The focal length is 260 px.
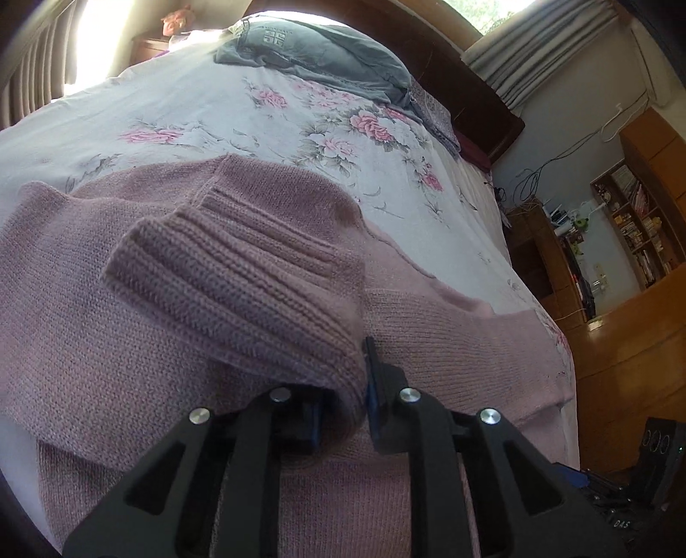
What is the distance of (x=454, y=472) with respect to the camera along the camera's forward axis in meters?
0.043

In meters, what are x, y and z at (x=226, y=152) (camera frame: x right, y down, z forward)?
(-0.166, -0.182, 0.311)

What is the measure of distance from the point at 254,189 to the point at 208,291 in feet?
0.307

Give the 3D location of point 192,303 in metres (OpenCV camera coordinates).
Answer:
(-0.048, 0.007, 0.073)

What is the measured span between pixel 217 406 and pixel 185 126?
0.427 m

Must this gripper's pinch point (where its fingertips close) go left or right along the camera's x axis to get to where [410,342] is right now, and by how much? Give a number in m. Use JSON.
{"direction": "right", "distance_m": 0.040}

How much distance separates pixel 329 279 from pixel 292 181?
0.076 meters

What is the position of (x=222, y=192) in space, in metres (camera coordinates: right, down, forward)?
(-0.067, -0.049, 0.128)

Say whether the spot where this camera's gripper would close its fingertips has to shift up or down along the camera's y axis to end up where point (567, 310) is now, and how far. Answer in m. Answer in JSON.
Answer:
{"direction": "down", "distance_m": 0.179}

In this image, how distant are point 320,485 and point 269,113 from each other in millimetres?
648

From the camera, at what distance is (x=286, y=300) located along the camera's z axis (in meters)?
0.085

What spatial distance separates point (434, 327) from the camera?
0.548 feet

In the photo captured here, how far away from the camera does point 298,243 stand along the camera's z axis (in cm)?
13.0

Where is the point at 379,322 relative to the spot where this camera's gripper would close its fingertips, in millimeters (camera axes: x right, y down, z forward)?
(20, -12, 18)

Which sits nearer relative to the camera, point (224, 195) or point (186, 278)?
point (186, 278)

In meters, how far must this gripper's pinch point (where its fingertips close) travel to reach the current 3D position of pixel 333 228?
0.084

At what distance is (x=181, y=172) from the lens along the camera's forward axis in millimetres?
130

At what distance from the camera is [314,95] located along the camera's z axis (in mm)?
641

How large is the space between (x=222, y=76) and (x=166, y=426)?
0.702 m

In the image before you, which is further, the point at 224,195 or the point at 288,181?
the point at 288,181

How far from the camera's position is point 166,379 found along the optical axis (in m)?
0.076

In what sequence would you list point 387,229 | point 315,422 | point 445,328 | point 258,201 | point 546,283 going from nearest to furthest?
point 315,422, point 258,201, point 445,328, point 387,229, point 546,283

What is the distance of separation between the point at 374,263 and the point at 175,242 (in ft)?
0.450

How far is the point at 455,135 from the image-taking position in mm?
1141

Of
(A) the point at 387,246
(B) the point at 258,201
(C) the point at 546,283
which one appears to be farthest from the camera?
(C) the point at 546,283

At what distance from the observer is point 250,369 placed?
0.266 ft

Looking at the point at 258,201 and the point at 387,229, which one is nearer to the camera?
the point at 258,201
